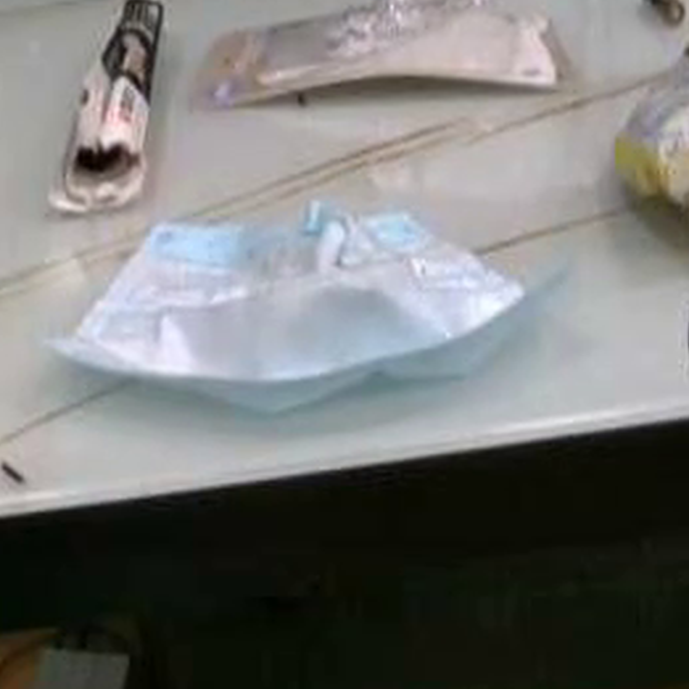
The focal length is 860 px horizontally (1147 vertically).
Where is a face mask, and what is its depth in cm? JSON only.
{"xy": [302, 304], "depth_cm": 26.2}
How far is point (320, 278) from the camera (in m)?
0.26
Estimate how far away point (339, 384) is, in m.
0.25
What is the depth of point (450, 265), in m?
0.27
